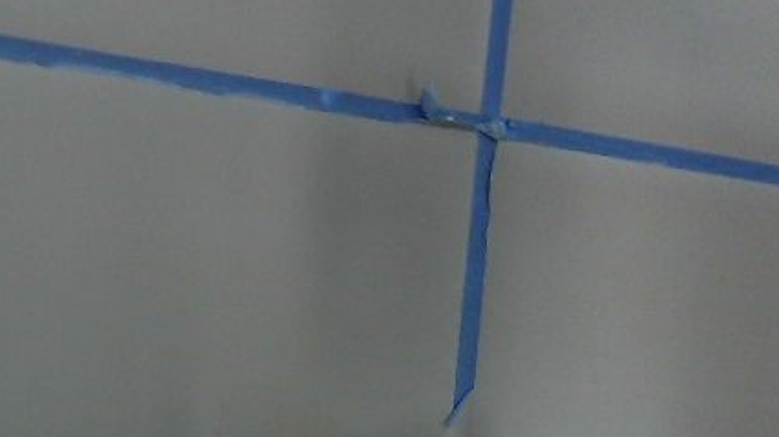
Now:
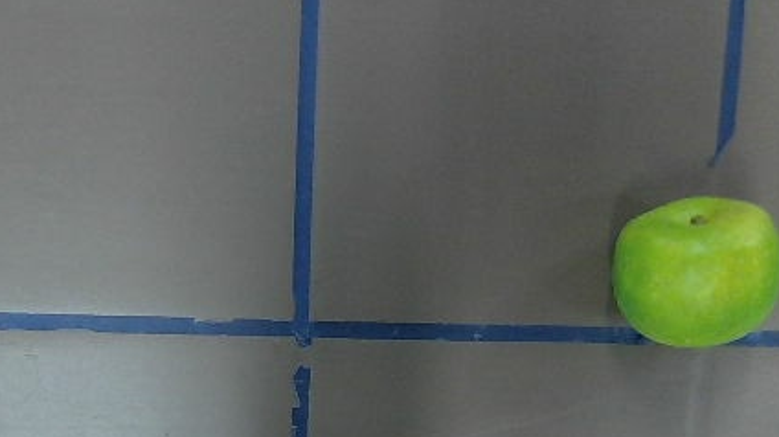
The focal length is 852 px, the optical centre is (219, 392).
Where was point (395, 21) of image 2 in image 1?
[46, 218]
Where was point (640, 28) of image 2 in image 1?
[363, 251]
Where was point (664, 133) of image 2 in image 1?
[391, 381]
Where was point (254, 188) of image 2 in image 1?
out of view
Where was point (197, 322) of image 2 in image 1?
out of view
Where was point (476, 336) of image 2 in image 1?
out of view
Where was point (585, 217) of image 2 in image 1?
out of view
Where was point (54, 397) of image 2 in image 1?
out of view
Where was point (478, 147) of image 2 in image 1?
[156, 390]
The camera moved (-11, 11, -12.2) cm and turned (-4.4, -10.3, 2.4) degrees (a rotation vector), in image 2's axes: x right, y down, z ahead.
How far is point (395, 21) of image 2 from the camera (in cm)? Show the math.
Same point in image 1: (46, 218)
Lens distortion: small
With the camera's turn undone = (46, 218) rotated by (4.4, 10.3, -2.4) degrees = (191, 157)
Disparity in x = 191 - 395 = -204 px
Pixels from centre = 191 - 219 = -28 px
Depth = (focal length * move right - pixels from centre * move ahead) / disparity = (852 * (-11) - (-28) * (-12.2)) / (-204) = (-9372 - 341.6) / (-204) = -9713.6 / (-204) = 47.6 cm
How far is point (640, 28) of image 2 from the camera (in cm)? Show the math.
Same point in image 1: (363, 251)
Lens distortion: small
With the camera's turn undone = (363, 251) rotated by (4.4, 10.3, -2.4) degrees = (523, 164)
Disparity in y = 164 - 28 = 136 px
Pixels from centre = 164 - 392 = -228 px
Depth = (focal length * move down - pixels from centre * move ahead) / disparity = (852 * 11 - (-228) * (-12.2)) / 136 = (9372 - 2781.6) / 136 = 6590.4 / 136 = 48.5 cm
